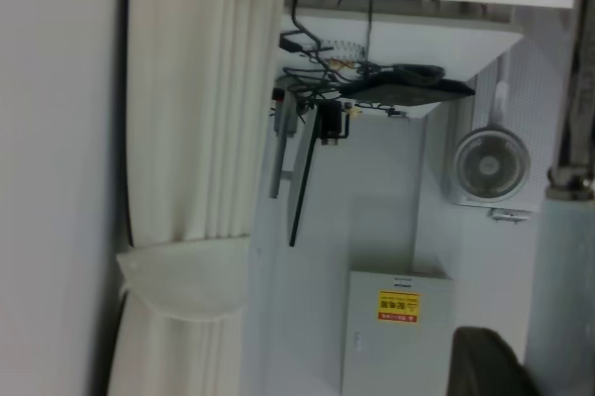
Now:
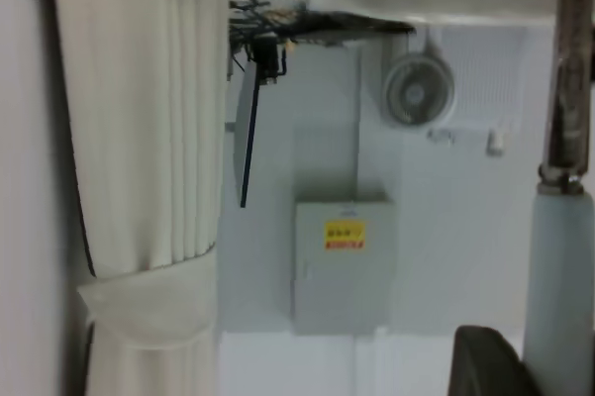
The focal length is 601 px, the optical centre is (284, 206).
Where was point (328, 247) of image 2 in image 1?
[380, 317]
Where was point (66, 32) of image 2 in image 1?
[134, 14]
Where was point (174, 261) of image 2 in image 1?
[207, 237]
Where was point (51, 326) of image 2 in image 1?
[87, 283]
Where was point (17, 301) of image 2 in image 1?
[57, 241]
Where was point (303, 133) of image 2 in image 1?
[362, 202]
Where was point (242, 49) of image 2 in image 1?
[308, 111]
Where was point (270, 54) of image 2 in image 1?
[334, 118]
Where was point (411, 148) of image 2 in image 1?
[472, 224]
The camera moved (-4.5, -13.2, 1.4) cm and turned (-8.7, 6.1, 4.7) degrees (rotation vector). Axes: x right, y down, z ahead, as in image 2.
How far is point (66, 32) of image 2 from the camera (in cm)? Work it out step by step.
In image 1: (134, 14)
Lens distortion: small
Without the rotation = (134, 14) rotated by (8.7, -6.1, -4.7) degrees = (31, -84)
Parallax in y = -84 - 32 = -116 px
Pixels from centre = -84 - 206 = -290 px
Depth = (focal length * move down - pixels from centre * move ahead) / parallax = (601 * (-13.2) - (-290) * 1.4) / (-116) = (-7933.2 - (-406)) / (-116) = -7527.2 / (-116) = 64.9 cm
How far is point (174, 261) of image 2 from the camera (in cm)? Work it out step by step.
In image 1: (207, 237)
Lens distortion: small
Without the rotation = (207, 237) rotated by (8.7, -6.1, -4.7) degrees = (140, 154)
Parallax in y = 154 - 261 = -107 px
Pixels from centre = 154 - 206 = -52 px
Depth = (focal length * move down - pixels from centre * move ahead) / parallax = (601 * (-13.2) - (-52) * 1.4) / (-107) = (-7933.2 - (-72.8)) / (-107) = -7860.4 / (-107) = 73.5 cm
